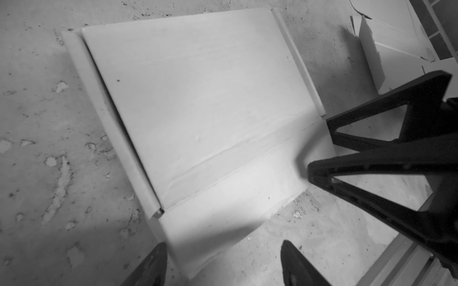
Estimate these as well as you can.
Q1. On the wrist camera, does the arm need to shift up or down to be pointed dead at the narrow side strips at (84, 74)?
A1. up

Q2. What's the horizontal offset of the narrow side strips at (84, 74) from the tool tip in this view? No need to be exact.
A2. left: 7 cm

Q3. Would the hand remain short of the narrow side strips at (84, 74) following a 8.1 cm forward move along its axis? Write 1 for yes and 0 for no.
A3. 0

